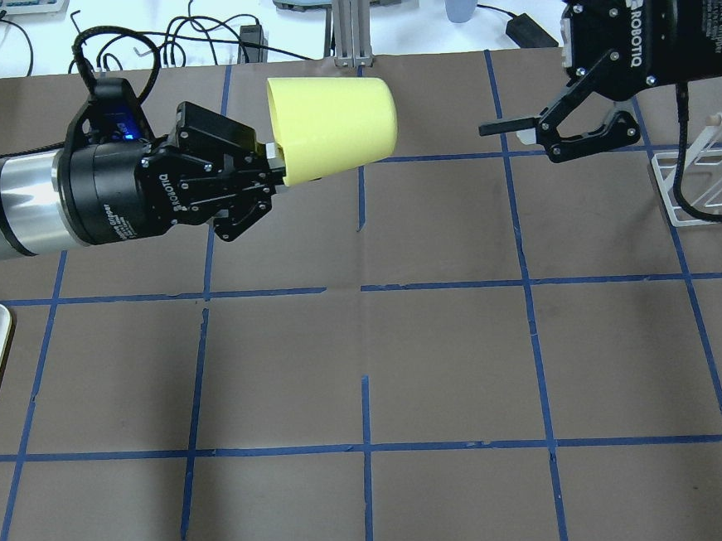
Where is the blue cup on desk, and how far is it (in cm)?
(459, 11), 118.0 cm
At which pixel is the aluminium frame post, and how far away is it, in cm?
(352, 39), 100.5 cm
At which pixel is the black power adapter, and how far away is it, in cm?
(522, 28), 116.1 cm
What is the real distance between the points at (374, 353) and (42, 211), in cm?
51.2
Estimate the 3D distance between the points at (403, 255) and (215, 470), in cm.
41.7
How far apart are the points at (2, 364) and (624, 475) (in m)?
0.891
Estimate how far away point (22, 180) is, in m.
0.416
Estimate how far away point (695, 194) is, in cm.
90.4
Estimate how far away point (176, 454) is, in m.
0.799
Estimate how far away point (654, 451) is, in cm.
76.6
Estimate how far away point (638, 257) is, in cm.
87.9
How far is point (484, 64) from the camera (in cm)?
105.2
